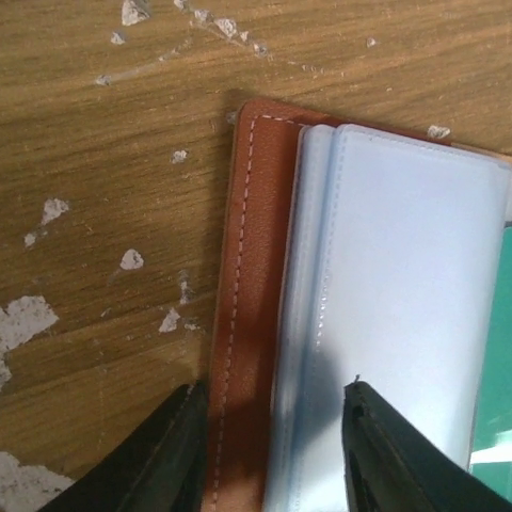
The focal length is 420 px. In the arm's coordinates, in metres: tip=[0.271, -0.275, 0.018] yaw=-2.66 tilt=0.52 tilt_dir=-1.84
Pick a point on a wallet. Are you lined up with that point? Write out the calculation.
Wallet: at (257, 402)
Going straight down, the gripper lands at: (271, 407)
Offset right in the picture ≈ -0.003 m
Offset up in the picture ≈ 0.001 m
Picture right, in the arm's axes = (cos(yaw), sin(yaw)) = (cos(-2.66), sin(-2.66)) = (-0.886, -0.463)
Picture up, in the arm's axes = (-sin(yaw), cos(yaw)) = (0.463, -0.886)
Move = offset right × picture right + offset up × picture up = -0.003 × (-0.886, -0.463) + 0.001 × (0.463, -0.886) = (0.003, 0.001) m
Goal = tip + move = (0.271, -0.275) + (0.003, 0.001) = (0.274, -0.274) m
Distance to move = √(0.003² + 0.001²) = 0.003 m
Lined up (within 0.02 m)? 0.003 < 0.02, so yes
